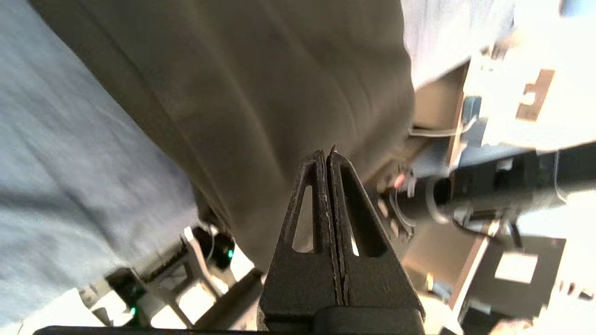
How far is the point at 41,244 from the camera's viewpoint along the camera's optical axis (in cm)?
19.7

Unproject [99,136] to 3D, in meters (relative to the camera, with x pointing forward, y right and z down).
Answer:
(0.198, -0.131, -0.023)

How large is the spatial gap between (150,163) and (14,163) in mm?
79

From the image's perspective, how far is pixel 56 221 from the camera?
19.7cm

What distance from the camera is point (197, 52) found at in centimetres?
17.4

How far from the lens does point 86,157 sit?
0.197 metres

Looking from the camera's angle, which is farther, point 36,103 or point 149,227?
point 149,227

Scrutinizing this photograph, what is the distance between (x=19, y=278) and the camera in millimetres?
196

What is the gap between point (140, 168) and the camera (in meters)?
0.230

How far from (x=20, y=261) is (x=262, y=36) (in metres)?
0.214

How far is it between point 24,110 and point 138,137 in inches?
2.53

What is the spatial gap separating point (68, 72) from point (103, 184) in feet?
0.252

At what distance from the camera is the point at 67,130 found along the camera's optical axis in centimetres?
18.3

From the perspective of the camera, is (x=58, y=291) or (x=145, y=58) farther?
(x=58, y=291)

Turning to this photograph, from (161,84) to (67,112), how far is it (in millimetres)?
71

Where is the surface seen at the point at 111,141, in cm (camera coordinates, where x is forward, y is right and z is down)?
(20.5, -12.8, -2.1)

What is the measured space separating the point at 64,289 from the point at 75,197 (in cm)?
8.1

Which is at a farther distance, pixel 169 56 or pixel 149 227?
pixel 149 227

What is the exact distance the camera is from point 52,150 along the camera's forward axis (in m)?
0.180

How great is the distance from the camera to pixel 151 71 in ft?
0.513

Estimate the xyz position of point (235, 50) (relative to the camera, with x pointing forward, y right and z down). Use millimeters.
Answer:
(196, -41, -79)
